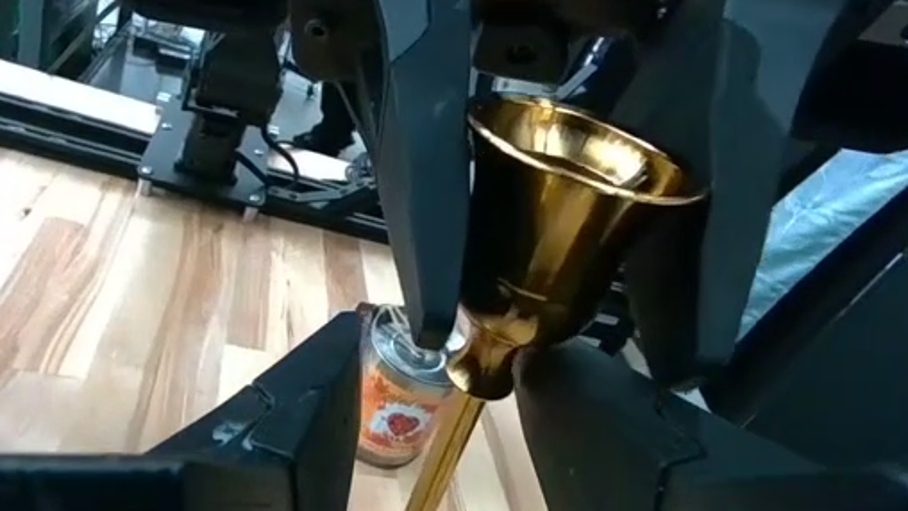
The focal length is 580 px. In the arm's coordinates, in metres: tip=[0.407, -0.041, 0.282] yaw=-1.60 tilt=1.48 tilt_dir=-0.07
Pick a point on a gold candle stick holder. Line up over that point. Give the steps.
Gold candle stick holder: at (581, 192)
Spot straight below the gripper: (441, 350)
Error right in the picture ≈ -0.002 m
Error up in the picture ≈ -0.024 m (measured parallel to the ground, though from here the point appears above the landing spot)
Picture right, in the arm's axes = (cos(yaw), sin(yaw)) = (cos(-1.60), sin(-1.60)) = (-0.029, -1.000)
Picture up, in the arm's axes = (-sin(yaw), cos(yaw)) = (1.000, -0.029)
Move = error right × picture right + error up × picture up = -0.002 × (-0.029, -1.000) + (-0.024) × (1.000, -0.029) = (-0.024, 0.003) m
New position = tip + move = (0.407, -0.041) + (-0.024, 0.003) = (0.383, -0.038) m
Distance to move = √((-0.024)² + 0.003²) = 0.024 m
Lined up before moving (within 0.02 m)? 0.024 ≥ 0.02, so no
